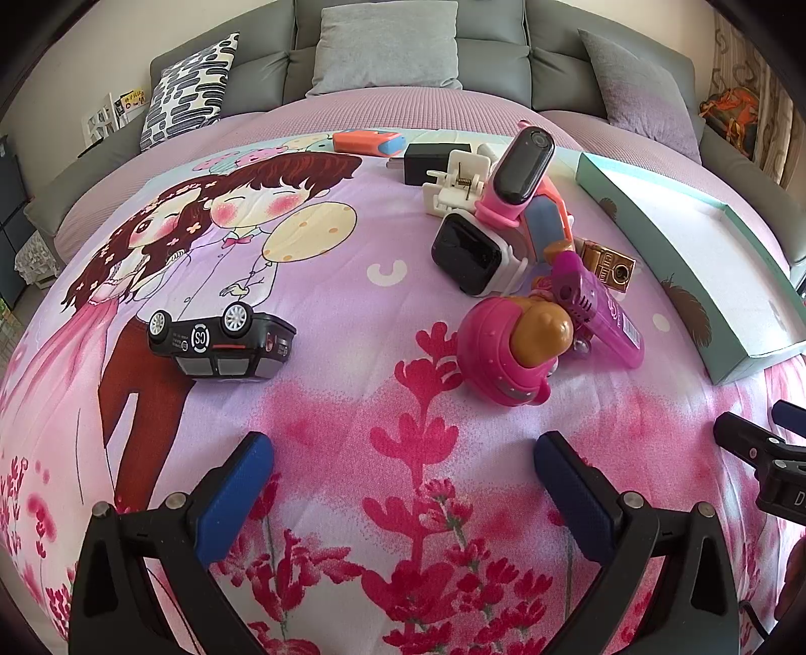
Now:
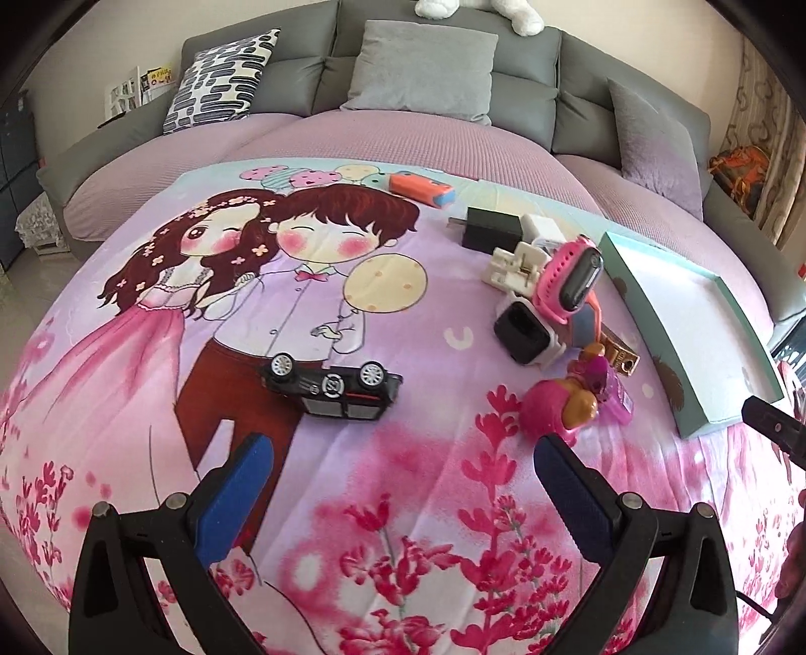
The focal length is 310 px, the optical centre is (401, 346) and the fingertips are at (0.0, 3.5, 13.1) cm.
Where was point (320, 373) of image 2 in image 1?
[191, 326]
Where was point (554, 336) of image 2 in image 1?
[506, 248]
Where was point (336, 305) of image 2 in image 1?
[252, 262]
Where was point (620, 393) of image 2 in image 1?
[616, 313]
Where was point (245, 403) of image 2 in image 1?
[149, 374]
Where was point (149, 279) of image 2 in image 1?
[101, 277]
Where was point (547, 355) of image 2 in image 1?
[504, 277]
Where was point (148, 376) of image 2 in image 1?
[83, 362]
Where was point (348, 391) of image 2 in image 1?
[215, 342]
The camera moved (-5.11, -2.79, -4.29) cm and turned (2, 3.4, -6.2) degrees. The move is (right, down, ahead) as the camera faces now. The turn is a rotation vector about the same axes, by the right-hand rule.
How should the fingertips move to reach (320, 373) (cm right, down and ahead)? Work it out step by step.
Same point in image 1: (191, 326)
Lens distortion: too large to triangulate
Estimated depth ~ 14.2 cm
Right of the camera = (x - centre x) * depth / focal length = (320 - 401) * 14.2 / 310 = -3.7 cm
Down from the camera = (y - centre y) * depth / focal length = (373 - 346) * 14.2 / 310 = 1.2 cm
Offset = (right, down, depth) - fingertips = (-3.7, 1.2, 14.2) - (0.0, 3.5, 13.1) = (-3.7, -2.3, 1.1) cm
Between the fingers? no
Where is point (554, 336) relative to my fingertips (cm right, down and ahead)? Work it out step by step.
Same point in image 1: (506, 248)
Lens distortion: small
Without the rotation = (506, 248) rotated by (-2, -3.4, 6.2) degrees = (494, 272)
Parallax in y = 272 - 336 = -64 px
Pixels from centre = 272 - 346 = -74 px
Depth = (focal length * move down - pixels from centre * move ahead) / parallax = (310 * (-2.79) - (-74) * (-4.29)) / (-64) = (-864.9 - 317.46) / (-64) = -1182.36 / (-64) = 18.5 cm
Right of the camera ~ 10.0 cm
Down from the camera ~ -0.7 cm
Offset = (right, down, depth) - fingertips = (10.0, -0.7, 18.5) - (0.0, 3.5, 13.1) = (10.0, -4.2, 5.4) cm
Between the fingers? no
